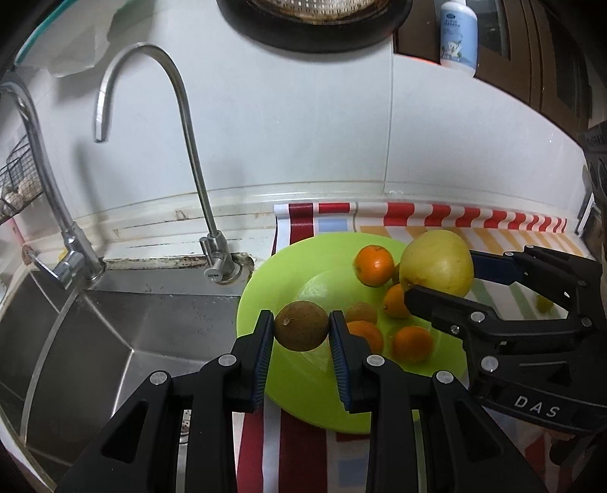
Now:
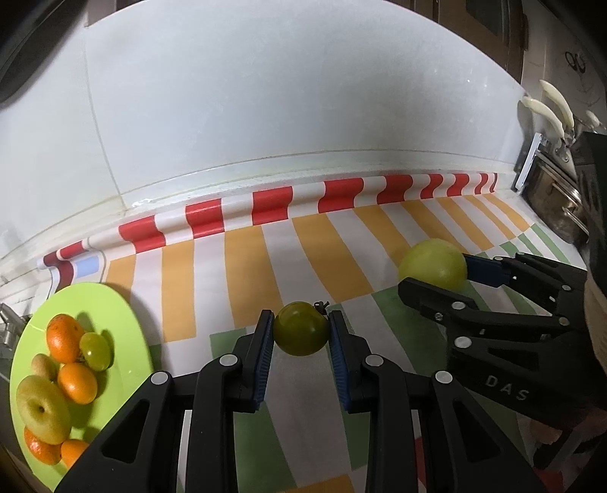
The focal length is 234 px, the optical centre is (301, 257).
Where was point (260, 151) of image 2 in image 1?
[465, 184]
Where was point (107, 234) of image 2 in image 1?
[374, 204]
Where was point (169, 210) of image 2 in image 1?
[420, 203]
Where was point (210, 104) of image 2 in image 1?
[453, 149]
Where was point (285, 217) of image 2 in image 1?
[469, 226]
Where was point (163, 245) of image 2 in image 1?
[404, 225]
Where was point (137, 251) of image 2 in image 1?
[385, 224]
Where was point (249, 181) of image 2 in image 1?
[457, 199]
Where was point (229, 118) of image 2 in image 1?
[459, 160]
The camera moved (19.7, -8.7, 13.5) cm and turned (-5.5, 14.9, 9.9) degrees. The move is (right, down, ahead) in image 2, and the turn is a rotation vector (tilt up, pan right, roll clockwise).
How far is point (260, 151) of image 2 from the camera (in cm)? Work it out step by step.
Match in image 1: (465, 184)
Lens distortion: too large to triangulate
Estimated depth ≈ 20.5 cm
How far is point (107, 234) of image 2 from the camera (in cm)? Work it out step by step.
Match in image 1: (374, 204)
Lens distortion: too large to triangulate
Estimated depth ≈ 17.2 cm
